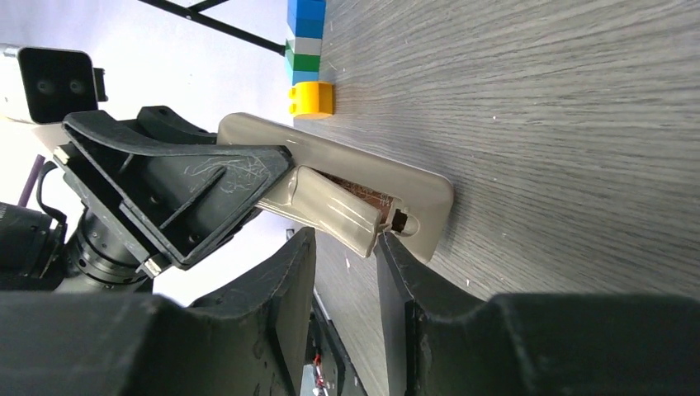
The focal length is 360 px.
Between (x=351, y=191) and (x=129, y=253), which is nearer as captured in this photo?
(x=351, y=191)

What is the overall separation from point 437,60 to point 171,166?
15.2 cm

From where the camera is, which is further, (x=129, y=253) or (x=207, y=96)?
(x=207, y=96)

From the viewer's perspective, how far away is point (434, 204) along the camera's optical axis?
0.570 feet

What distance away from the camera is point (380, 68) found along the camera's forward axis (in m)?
0.258

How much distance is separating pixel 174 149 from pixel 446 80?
14.3 cm

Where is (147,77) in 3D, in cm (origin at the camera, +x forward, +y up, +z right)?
(58.8, 20.3, -34.0)

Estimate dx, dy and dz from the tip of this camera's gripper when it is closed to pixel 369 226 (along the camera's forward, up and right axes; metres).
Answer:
(0.014, 0.004, 0.011)

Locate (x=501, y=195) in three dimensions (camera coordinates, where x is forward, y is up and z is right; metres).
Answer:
(0.147, 0.001, 0.062)

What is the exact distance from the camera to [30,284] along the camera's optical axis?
0.217m

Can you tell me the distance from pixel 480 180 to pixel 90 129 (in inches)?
7.71

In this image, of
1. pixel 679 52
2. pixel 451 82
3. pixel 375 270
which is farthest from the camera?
pixel 375 270

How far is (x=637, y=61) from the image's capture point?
96 millimetres

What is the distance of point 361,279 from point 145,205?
0.629ft

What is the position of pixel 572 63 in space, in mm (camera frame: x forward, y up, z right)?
(114, 44, 71)

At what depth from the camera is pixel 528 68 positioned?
0.428 feet

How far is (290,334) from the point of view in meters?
0.090

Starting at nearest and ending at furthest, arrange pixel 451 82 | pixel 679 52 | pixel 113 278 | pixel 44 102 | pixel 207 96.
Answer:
pixel 679 52
pixel 451 82
pixel 44 102
pixel 113 278
pixel 207 96

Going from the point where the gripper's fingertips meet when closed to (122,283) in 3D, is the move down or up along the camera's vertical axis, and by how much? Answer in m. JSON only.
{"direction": "down", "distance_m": 0.039}

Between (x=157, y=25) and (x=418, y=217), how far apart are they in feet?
1.974

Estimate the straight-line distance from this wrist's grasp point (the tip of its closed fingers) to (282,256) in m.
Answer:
0.042

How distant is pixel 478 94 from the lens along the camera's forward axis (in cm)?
15.8

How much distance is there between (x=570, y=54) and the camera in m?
0.114

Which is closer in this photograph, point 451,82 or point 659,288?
point 659,288

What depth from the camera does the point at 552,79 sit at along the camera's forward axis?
121 millimetres

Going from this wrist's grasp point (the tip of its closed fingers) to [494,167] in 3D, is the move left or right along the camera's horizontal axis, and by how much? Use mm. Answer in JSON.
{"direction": "right", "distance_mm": 63}

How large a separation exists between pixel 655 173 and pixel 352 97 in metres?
0.257
